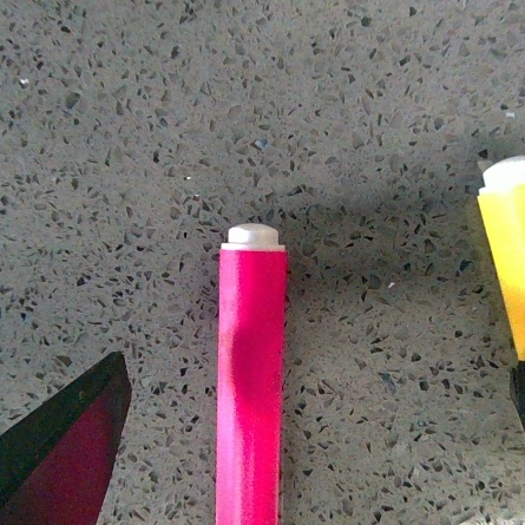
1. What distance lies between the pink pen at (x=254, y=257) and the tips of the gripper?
About 3 centimetres.
